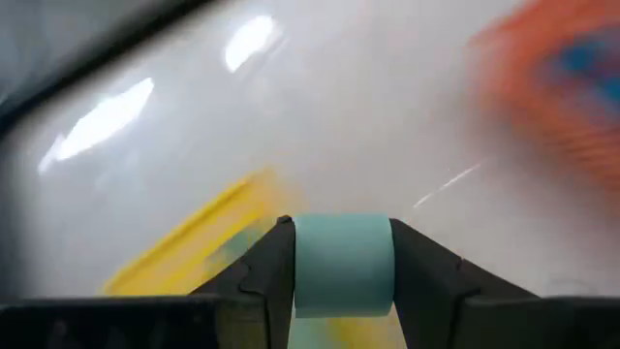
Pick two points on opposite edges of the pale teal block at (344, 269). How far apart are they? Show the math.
Actual span ~ 3.0 cm
Edge pixels: (344, 213), (345, 316)
Apparent span = sqrt((345 - 344)**2 + (316 - 213)**2) = 103 px
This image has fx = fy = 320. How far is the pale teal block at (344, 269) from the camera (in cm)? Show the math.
Depth = focal length * actual span / apparent span = 320 * 3.0 / 103 = 9.3 cm
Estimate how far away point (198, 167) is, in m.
0.259
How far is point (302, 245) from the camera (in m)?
0.089
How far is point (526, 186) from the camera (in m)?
0.232
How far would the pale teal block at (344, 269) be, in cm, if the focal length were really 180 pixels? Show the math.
Depth = focal length * actual span / apparent span = 180 * 3.0 / 103 = 5.2 cm
